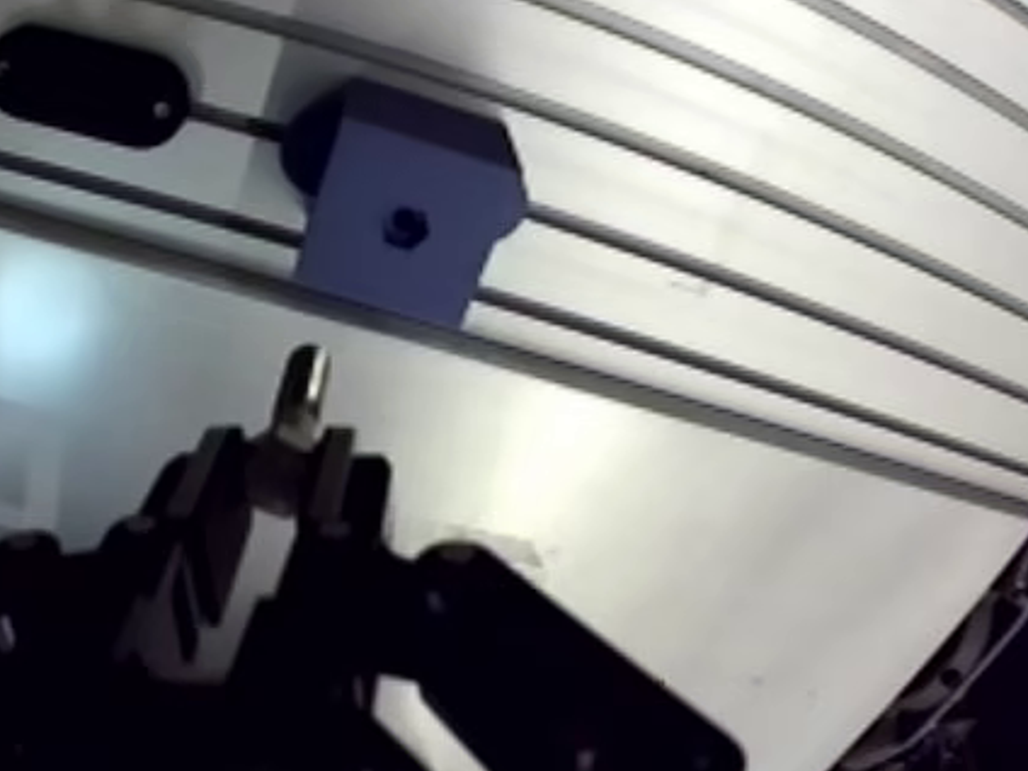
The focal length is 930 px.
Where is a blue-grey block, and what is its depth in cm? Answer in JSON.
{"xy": [403, 168], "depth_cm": 35.9}
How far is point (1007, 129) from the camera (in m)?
0.424
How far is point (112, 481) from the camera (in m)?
0.505
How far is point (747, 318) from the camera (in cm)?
48.0
